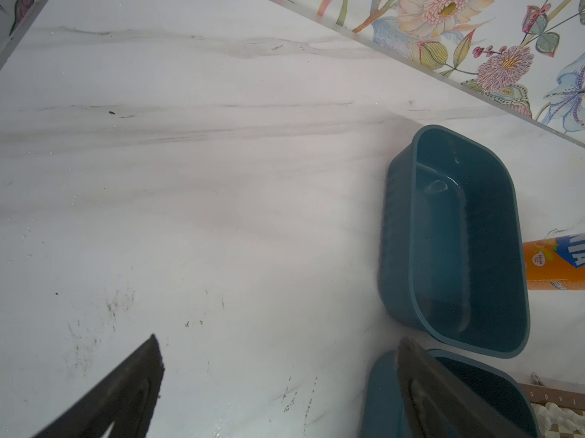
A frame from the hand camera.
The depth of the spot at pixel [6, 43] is 0.282 metres.
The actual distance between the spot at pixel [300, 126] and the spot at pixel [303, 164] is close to 0.053 metres.
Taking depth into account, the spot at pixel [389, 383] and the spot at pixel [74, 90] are 0.425 metres apart.
